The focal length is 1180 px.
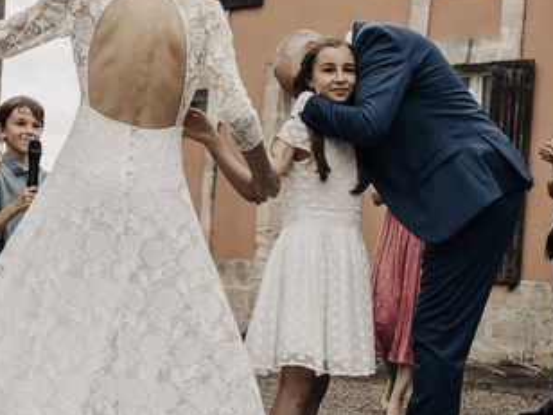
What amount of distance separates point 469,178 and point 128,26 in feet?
4.36

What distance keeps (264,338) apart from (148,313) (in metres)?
0.76

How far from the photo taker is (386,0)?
13322 millimetres

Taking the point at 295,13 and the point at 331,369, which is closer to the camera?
the point at 331,369

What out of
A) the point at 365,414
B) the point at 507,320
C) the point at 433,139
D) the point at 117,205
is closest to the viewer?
the point at 117,205

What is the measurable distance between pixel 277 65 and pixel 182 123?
2.30 ft

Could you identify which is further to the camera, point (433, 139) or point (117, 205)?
point (433, 139)

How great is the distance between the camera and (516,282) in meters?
11.3

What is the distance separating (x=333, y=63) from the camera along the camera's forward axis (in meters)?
4.20

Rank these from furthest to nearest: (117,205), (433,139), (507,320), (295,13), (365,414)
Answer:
(295,13)
(507,320)
(365,414)
(433,139)
(117,205)

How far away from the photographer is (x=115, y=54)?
3.57 metres

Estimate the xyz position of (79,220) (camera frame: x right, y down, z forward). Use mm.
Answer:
(-594, 38, 3537)

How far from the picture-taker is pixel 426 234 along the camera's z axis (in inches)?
163

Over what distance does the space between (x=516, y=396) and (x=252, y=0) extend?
25.5ft

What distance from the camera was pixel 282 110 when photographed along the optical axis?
1450 centimetres

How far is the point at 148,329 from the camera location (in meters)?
3.48

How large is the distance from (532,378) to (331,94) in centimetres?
664

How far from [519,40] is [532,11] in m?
0.30

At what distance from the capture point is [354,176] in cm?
429

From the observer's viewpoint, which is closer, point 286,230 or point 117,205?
point 117,205

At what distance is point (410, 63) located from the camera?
414 cm

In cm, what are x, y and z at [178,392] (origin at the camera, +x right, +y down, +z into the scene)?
(-29, 54, 344)

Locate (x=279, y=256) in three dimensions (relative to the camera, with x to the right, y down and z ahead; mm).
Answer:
(9, 176, 4259)
